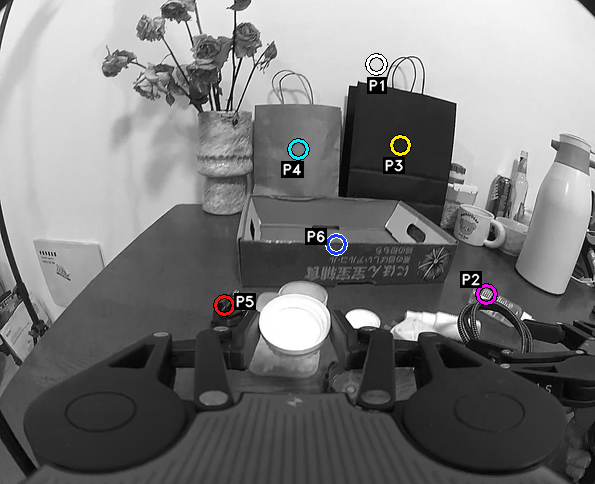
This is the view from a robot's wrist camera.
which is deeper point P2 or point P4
Probably point P4.
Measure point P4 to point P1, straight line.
It comes to 12.5in.
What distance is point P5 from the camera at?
The depth is 12.2in.
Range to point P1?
I'd estimate 22.7in.
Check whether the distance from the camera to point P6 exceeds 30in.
No.
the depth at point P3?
22.2in.
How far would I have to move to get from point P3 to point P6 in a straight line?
That's roughly 14.1in.
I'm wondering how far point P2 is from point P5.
It comes to 14.0in.
